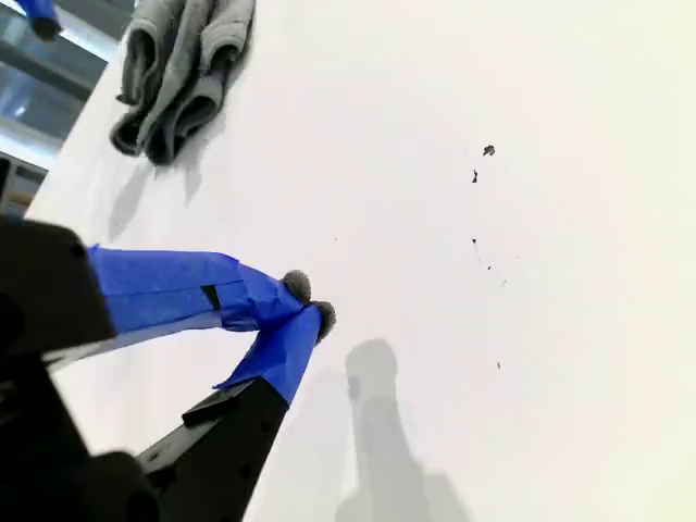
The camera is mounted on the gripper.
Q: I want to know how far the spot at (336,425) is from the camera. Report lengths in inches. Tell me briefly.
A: Around 6.1 in.
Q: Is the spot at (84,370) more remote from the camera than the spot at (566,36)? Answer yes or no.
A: Yes
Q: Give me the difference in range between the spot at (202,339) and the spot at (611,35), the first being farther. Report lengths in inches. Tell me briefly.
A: 4.1 in more distance.
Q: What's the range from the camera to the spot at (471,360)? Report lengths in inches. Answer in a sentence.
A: The spot at (471,360) sits about 5.0 in away.
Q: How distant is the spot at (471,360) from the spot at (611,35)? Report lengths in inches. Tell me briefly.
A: 3.6 in
